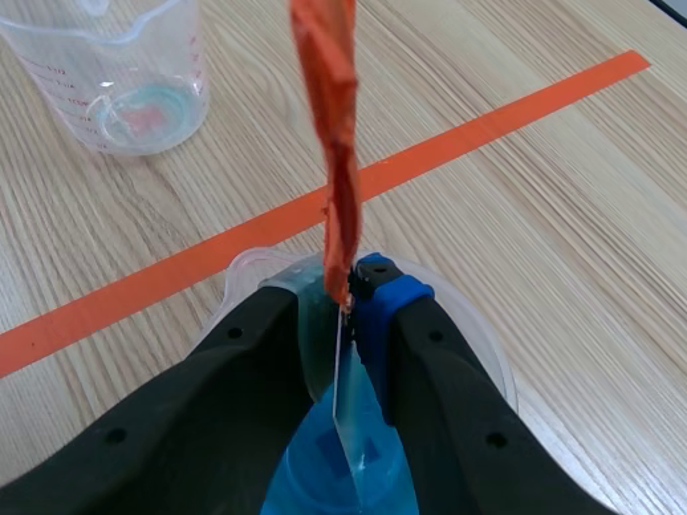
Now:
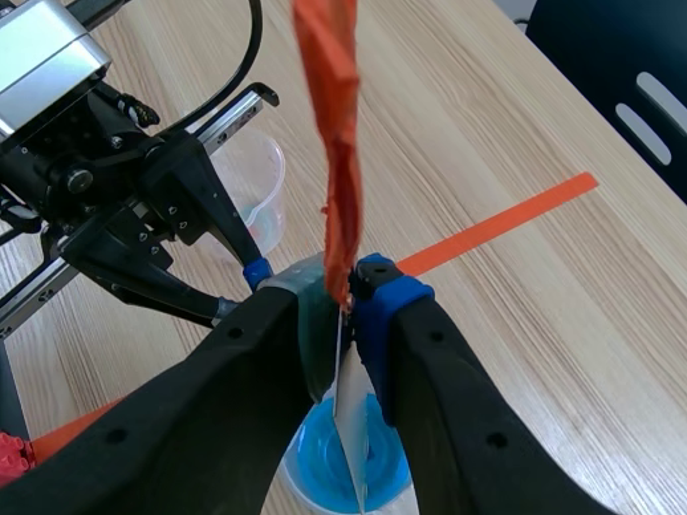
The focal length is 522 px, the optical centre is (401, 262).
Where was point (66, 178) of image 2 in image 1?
out of view
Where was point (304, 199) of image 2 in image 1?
[241, 78]
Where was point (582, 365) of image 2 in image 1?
[682, 291]
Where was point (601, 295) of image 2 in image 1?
[686, 196]
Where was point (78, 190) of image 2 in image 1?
out of view
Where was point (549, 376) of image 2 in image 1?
[638, 308]
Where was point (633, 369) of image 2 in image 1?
out of view
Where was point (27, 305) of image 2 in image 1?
out of view
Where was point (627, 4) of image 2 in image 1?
out of view
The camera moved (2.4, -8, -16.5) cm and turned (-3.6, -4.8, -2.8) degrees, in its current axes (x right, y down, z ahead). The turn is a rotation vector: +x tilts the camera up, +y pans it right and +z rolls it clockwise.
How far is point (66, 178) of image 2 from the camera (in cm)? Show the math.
In image 1: out of view, so can't triangulate
Depth ≈ 19.9 cm
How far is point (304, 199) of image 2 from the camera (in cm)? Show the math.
In image 1: (241, 78)
Lens distortion: small
Corrected for the turn = (241, 78) rotated by (3.6, 4.8, 2.8) degrees = (294, 38)
Shift in y = 38 - 199 = -161 px
Pixels from centre = 38 - 262 = -224 px
Depth = (focal length · move down - pixels from centre · move ahead) / shift = (522 · (-8) - (-224) · (-16.5)) / (-161) = (-4176 - 3696) / (-161) = -7872 / (-161) = 48.9 cm
